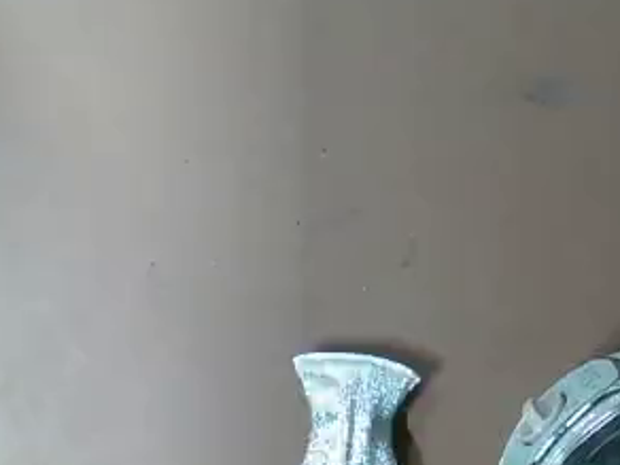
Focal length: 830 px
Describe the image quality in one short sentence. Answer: The image is somewhat soft and lacks fine detail.
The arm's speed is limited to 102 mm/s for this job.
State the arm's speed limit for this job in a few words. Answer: 102 mm/s
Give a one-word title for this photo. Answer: Surface
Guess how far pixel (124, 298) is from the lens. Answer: 640 millimetres
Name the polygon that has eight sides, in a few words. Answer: An octagon
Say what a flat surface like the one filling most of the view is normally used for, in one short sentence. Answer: It is normally used for resting things on.
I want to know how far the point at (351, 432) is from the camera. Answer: 596 millimetres
